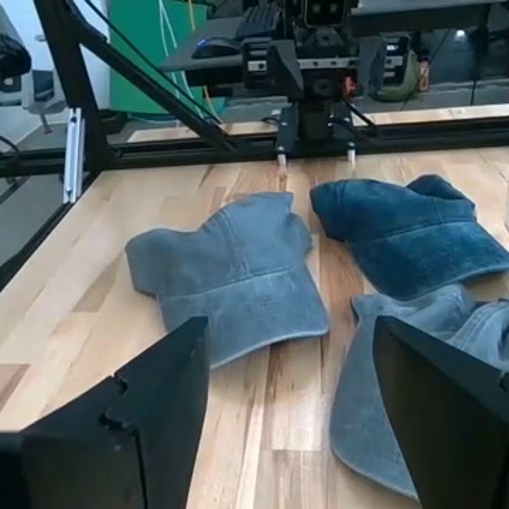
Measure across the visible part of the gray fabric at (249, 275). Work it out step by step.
True span ≈ 14.7 cm
Edge pixels: (159, 303), (304, 259)
Apparent span = √((304 − 159)² + (303 − 259)²) = 152 px
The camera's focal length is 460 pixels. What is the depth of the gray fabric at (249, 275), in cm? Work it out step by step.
Distance from the camera = focal length × true span ÷ apparent span = 460 × 14.7 ÷ 152 = 44.5 cm
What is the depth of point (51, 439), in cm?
3.7
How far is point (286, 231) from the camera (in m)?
0.461
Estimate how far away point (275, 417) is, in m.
0.346
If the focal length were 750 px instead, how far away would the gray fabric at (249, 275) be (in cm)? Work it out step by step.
Distance from the camera = focal length × true span ÷ apparent span = 750 × 14.7 ÷ 152 = 72.5 cm
